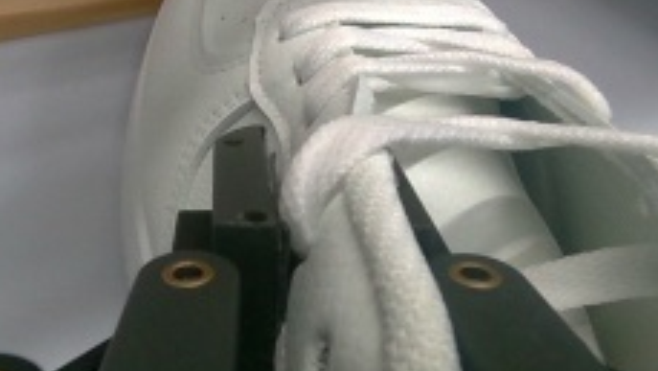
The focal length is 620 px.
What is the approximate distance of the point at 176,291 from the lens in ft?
0.23

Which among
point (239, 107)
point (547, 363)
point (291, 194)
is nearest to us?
point (547, 363)

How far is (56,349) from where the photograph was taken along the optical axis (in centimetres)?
14.5

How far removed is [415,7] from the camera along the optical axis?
0.15 metres

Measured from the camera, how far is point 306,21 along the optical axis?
0.14 m

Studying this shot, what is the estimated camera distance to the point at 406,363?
0.07 meters

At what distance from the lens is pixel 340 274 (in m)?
0.08

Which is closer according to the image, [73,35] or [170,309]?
[170,309]

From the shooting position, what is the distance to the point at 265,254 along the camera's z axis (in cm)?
8.3

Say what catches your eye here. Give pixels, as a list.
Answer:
- laces (452, 119)

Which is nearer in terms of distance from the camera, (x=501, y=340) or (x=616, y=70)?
(x=501, y=340)

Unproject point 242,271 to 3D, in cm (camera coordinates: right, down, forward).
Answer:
(-1.2, 1.2, 8.3)

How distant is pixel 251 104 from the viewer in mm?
123

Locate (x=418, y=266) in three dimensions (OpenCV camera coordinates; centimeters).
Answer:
(1.1, 1.0, 7.8)

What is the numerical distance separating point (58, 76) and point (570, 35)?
221 mm

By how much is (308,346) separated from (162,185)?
6.4 cm

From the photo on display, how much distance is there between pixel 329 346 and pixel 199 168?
5.9cm

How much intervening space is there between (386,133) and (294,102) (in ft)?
0.09
